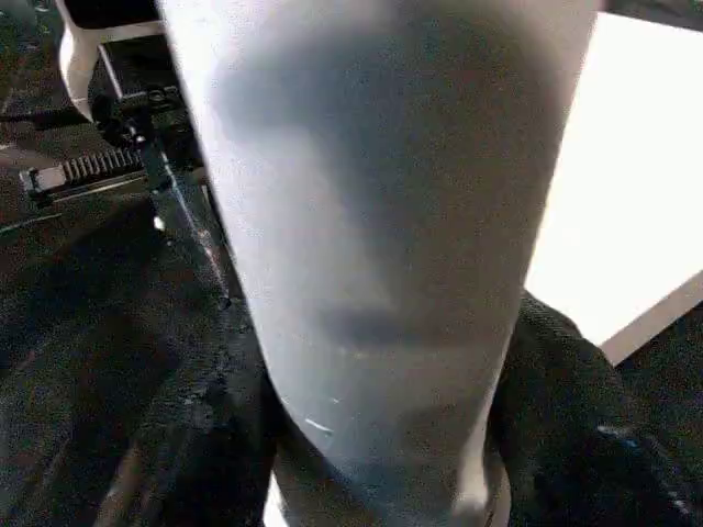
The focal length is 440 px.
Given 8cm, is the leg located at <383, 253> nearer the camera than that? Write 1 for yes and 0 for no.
1
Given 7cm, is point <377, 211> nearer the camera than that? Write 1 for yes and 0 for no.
1
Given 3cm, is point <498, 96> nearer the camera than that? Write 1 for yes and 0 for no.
0
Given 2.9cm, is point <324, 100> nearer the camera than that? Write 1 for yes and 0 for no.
0
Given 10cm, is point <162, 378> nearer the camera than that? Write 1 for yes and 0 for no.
0
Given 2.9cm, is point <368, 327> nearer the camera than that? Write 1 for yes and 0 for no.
0
